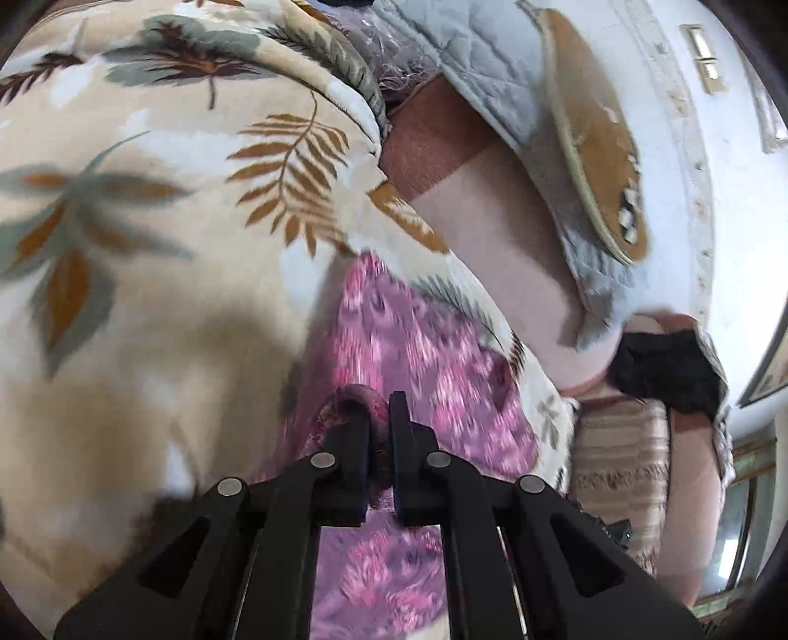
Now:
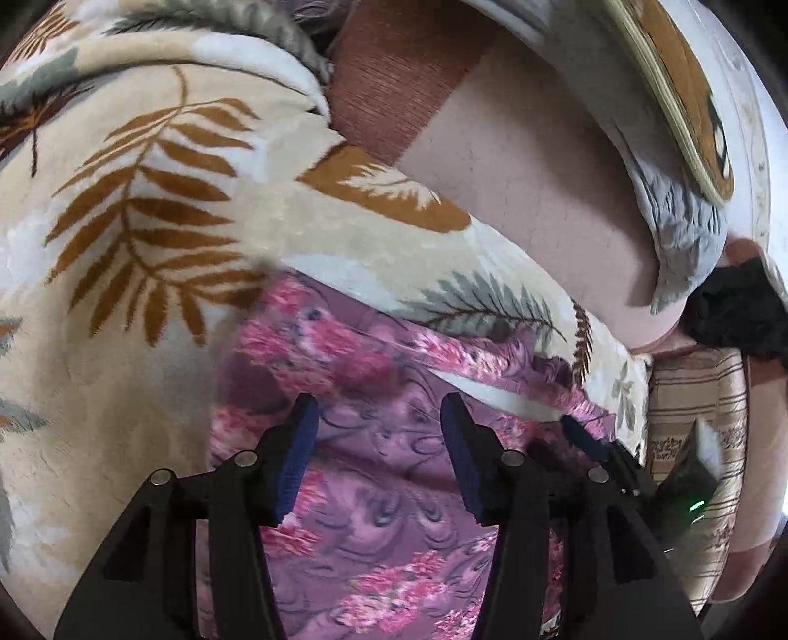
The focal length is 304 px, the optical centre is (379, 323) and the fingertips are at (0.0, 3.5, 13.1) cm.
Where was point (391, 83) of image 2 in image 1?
[423, 150]
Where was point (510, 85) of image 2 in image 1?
[495, 171]
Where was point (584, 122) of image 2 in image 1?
[539, 204]
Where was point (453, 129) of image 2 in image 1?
[453, 190]
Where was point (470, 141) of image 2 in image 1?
[461, 201]
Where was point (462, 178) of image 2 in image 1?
[450, 224]
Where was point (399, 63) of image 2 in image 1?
[432, 139]
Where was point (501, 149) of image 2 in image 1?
[481, 211]
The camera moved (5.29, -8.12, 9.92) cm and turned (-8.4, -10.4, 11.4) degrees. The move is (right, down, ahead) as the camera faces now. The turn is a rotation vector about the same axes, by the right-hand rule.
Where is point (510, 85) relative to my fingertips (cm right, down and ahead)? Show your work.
Same point in image 1: (495, 171)
Lens distortion: too large to triangulate
Estimated depth ≈ 15.3 cm
Right of the camera ≈ 9.4 cm
Down from the camera ≈ -17.1 cm
Offset = (right, down, depth) - fingertips = (9.4, -17.1, 15.3) - (0.0, 3.5, 13.1) = (9.4, -20.6, 2.2) cm
Between the fingers? no
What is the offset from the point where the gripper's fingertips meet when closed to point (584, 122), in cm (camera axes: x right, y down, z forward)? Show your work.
Same point in image 1: (539, 204)
Lens distortion: too large to triangulate
Estimated depth ≈ 15.7 cm
Right of the camera ≈ 16.0 cm
Down from the camera ≈ -15.7 cm
Offset = (right, down, depth) - fingertips = (16.0, -15.7, 15.7) - (0.0, 3.5, 13.1) = (16.0, -19.2, 2.6) cm
Between the fingers? no
